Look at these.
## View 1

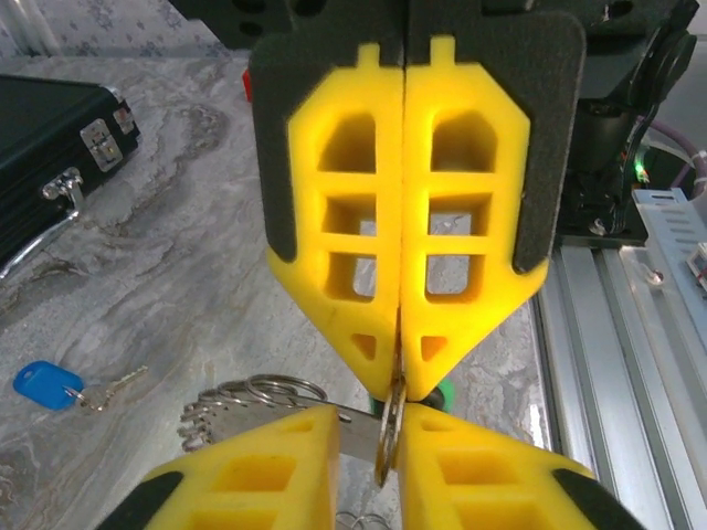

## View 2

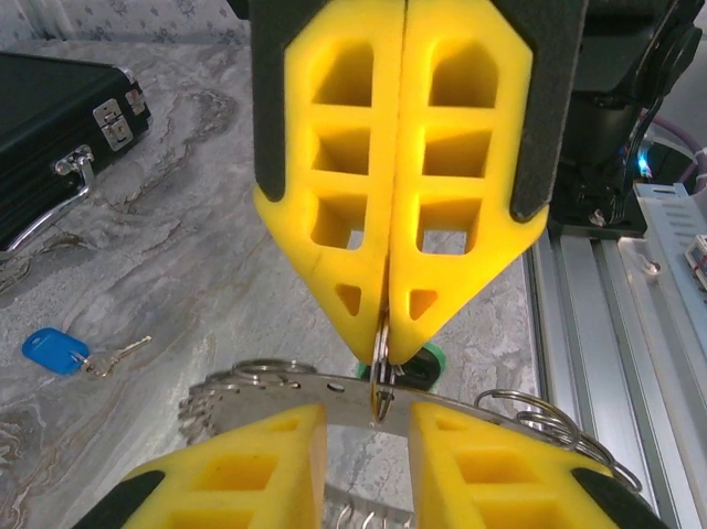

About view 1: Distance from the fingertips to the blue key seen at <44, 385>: 25 centimetres.
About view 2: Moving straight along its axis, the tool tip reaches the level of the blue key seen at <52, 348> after 15 centimetres.
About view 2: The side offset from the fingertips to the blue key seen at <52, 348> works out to 19 centimetres to the left.
